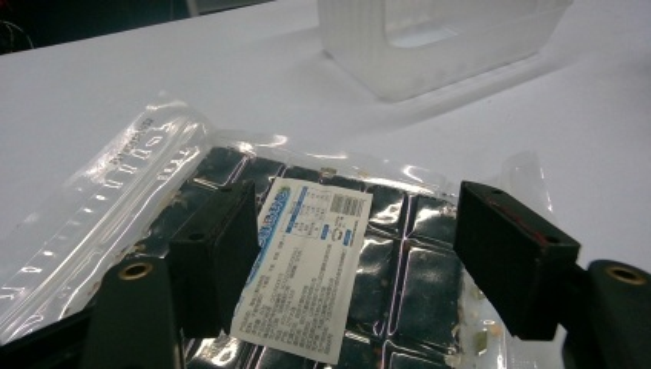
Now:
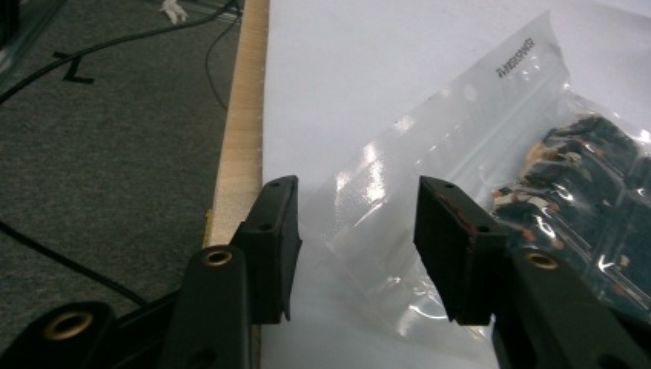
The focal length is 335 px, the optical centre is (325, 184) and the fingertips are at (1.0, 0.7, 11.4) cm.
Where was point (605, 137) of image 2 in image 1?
[214, 163]
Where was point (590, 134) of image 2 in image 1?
[205, 168]
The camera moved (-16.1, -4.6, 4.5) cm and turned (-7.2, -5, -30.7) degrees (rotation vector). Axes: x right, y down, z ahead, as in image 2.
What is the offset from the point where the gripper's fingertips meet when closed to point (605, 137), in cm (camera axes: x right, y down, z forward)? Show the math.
Match in image 1: (214, 163)
Lens distortion: small
With the camera's turn undone = (214, 163) rotated by (7.2, 5, 30.7) degrees = (279, 76)
Disparity in x = 279 - 605 = -326 px
Pixels from centre = 279 - 325 = -46 px
Depth = (focal length · move right - pixels from centre · move ahead) / disparity = (335 · (-16.1) - (-46) · 4.5) / (-326) = (-5393.5 - (-207)) / (-326) = -5186.5 / (-326) = 15.9 cm
Right of the camera ≈ 13.5 cm
Down from the camera ≈ -2.3 cm
Offset = (right, down, depth) - fingertips = (13.5, -2.3, 15.9) - (1.0, 0.7, 11.4) = (12.5, -3.0, 4.5) cm
Between the fingers? no
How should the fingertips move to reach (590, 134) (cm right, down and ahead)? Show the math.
Match in image 1: (205, 168)
Lens distortion: small
With the camera's turn undone = (205, 168) rotated by (7.2, 5, 30.7) degrees = (269, 76)
Disparity in x = 269 - 590 = -321 px
Pixels from centre = 269 - 325 = -56 px
Depth = (focal length · move right - pixels from centre · move ahead) / disparity = (335 · (-16.1) - (-56) · 4.5) / (-321) = (-5393.5 - (-252)) / (-321) = -5141.5 / (-321) = 16.0 cm
Right of the camera = (x - centre x) · depth / focal length = (590 - 325) · 16.0 / 335 = 12.7 cm
Down from the camera = (y - centre y) · depth / focal length = (134 - 184) · 16.0 / 335 = -2.4 cm
Offset = (right, down, depth) - fingertips = (12.7, -2.4, 16.0) - (1.0, 0.7, 11.4) = (11.7, -3.1, 4.6) cm
Between the fingers? no
